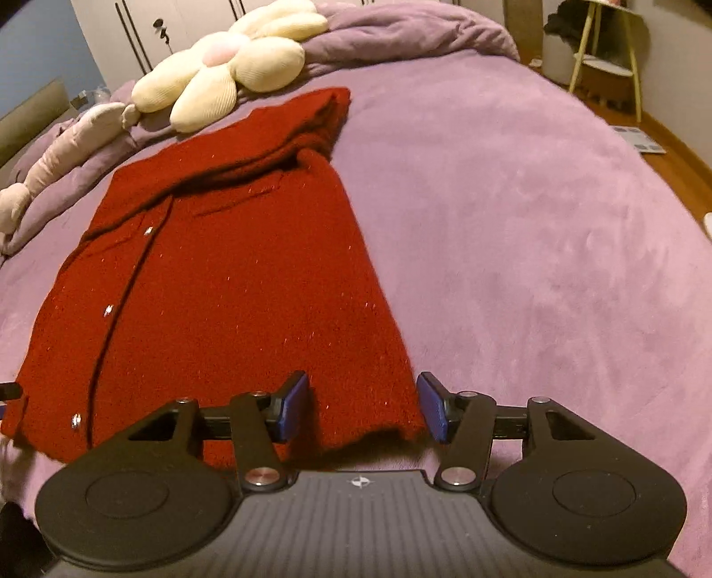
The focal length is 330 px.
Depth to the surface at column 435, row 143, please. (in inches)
12.3 in.
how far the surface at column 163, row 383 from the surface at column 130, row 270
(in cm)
16.2 cm.
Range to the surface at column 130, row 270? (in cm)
28.1 cm.
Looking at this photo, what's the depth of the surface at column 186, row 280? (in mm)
252 mm.
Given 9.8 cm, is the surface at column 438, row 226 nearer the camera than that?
No.
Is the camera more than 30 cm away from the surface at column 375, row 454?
No.
